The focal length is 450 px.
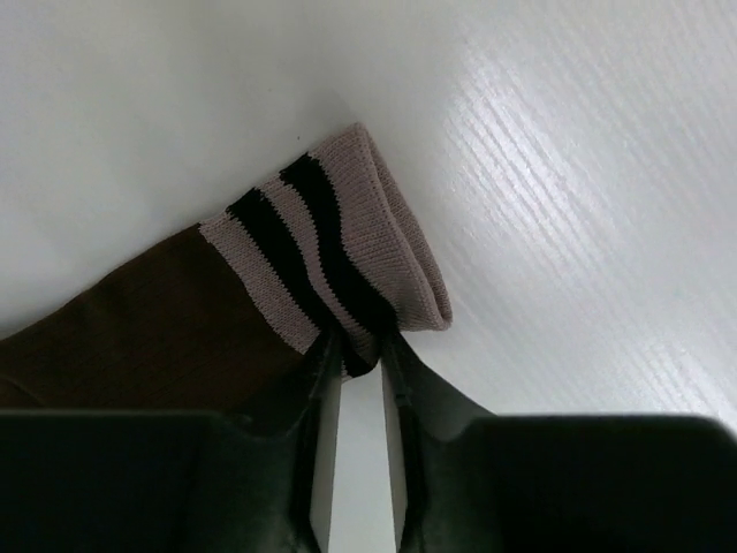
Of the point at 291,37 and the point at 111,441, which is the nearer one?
the point at 111,441

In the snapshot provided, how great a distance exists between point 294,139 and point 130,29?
5.2 cm

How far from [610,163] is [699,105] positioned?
0.025m

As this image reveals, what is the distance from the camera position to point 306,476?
70 millimetres

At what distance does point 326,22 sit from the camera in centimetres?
11.7

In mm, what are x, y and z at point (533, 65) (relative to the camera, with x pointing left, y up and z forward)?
(-43, 57, 117)

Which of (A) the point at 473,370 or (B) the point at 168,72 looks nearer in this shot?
(B) the point at 168,72

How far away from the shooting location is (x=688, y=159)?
123mm

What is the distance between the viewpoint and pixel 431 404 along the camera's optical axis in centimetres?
8.2

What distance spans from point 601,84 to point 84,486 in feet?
0.447

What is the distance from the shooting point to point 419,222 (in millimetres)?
135

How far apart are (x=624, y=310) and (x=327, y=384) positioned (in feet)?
0.325

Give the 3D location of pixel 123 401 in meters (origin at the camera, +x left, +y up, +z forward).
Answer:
(0.084, -0.041, 0.153)

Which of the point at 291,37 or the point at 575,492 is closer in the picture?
the point at 575,492

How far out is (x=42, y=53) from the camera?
0.409 feet

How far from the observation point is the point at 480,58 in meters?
0.118

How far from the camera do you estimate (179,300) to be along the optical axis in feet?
0.470

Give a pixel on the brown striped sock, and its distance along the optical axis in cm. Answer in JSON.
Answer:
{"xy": [230, 288], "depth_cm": 14.2}
